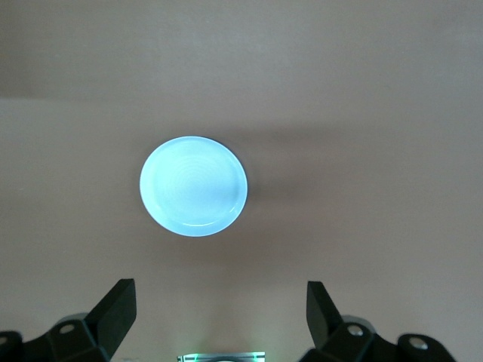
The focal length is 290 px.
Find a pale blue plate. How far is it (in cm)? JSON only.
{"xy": [193, 186], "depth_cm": 52.3}
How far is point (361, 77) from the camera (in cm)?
47.5
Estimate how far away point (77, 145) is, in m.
0.497
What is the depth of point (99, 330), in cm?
11.4
